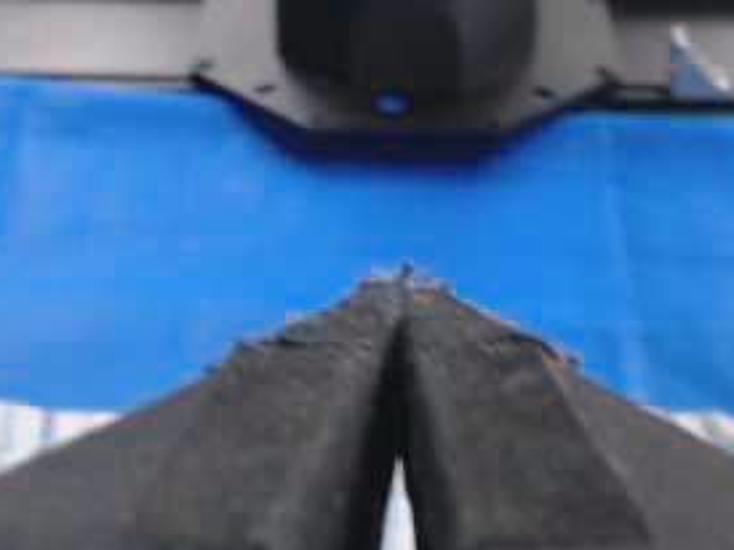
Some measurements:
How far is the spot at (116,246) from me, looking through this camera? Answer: 694 mm
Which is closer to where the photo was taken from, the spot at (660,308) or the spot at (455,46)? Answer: The spot at (660,308)
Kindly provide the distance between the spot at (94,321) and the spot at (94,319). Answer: 2 mm
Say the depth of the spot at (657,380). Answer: 622 mm
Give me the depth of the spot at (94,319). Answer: 651 mm
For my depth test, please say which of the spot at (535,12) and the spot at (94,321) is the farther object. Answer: The spot at (535,12)
